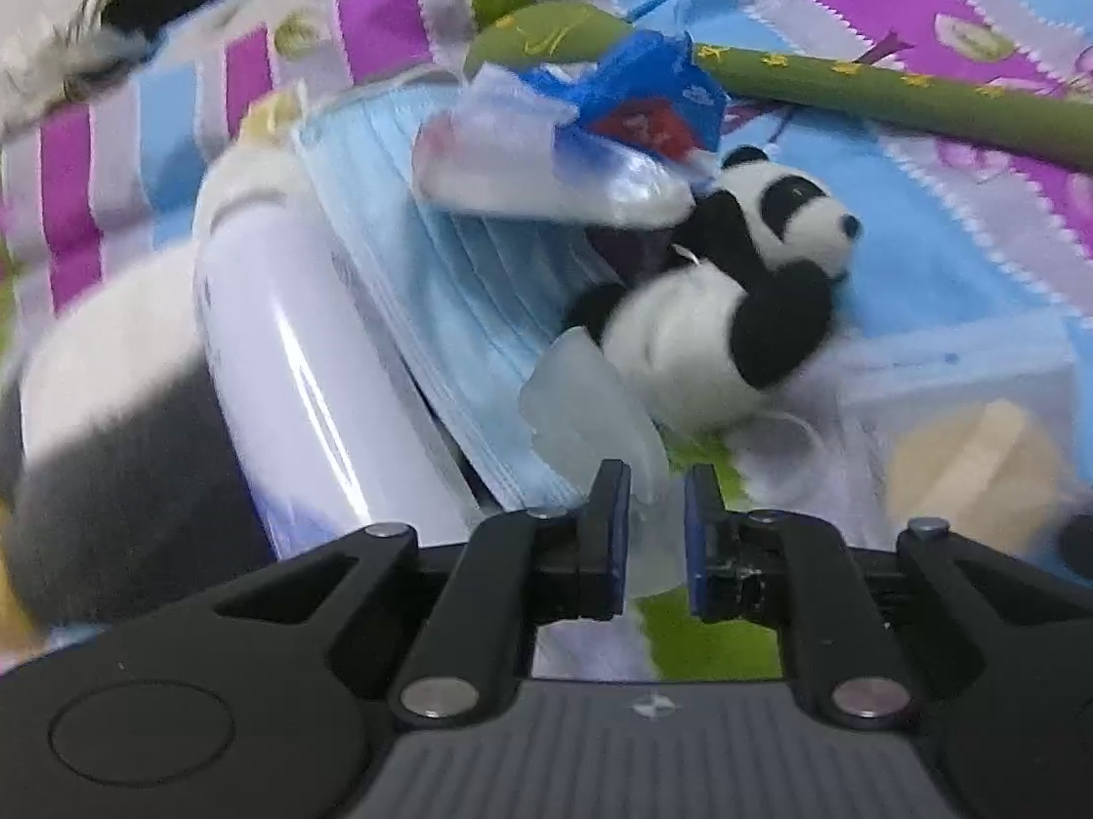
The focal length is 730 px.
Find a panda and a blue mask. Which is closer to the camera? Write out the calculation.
Panda: at (699, 338), depth ≈ 22.6 cm
Blue mask: at (472, 299), depth ≈ 26.6 cm
Depths: 22.6 < 26.6
Closer to the camera: panda
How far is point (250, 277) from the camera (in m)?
0.206
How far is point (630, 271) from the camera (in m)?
0.256
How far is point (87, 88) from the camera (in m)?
1.189
